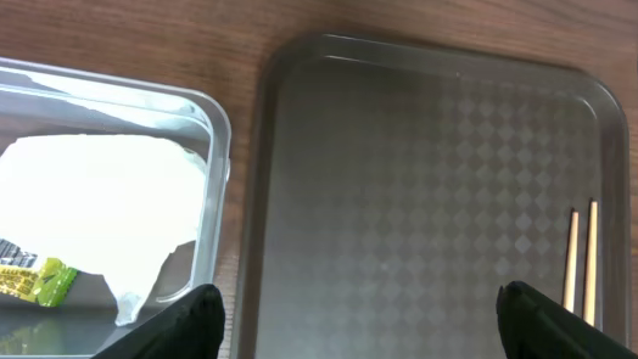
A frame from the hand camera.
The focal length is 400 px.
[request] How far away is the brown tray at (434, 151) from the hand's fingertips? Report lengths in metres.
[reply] The brown tray at (434, 151) is 0.216 metres away.
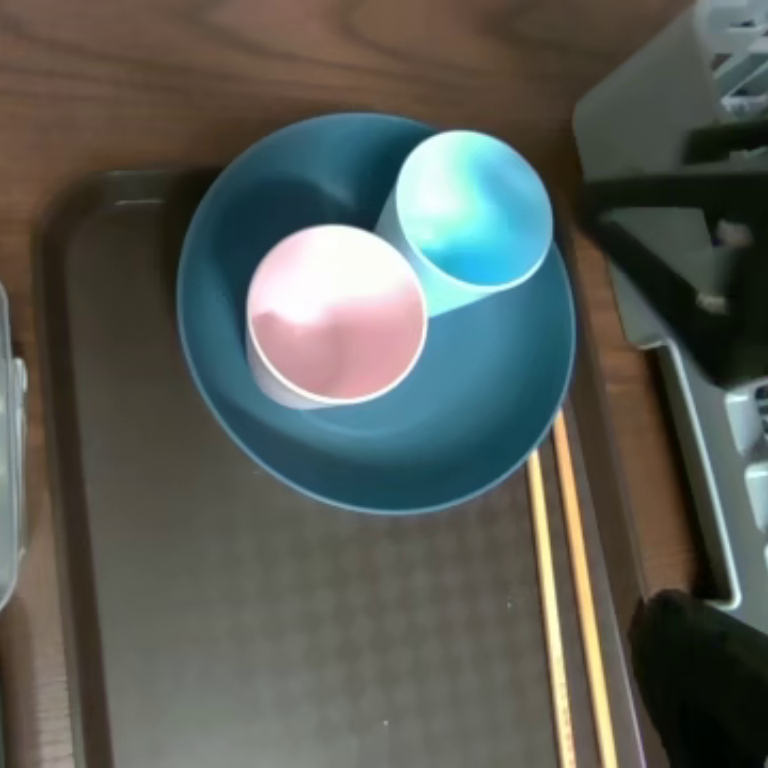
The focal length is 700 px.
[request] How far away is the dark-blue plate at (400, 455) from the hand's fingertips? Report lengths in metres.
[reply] The dark-blue plate at (400, 455) is 0.274 metres away.
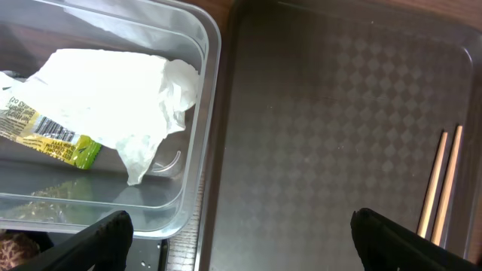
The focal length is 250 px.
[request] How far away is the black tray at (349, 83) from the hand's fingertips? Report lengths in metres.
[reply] The black tray at (349, 83) is 0.210 metres away.
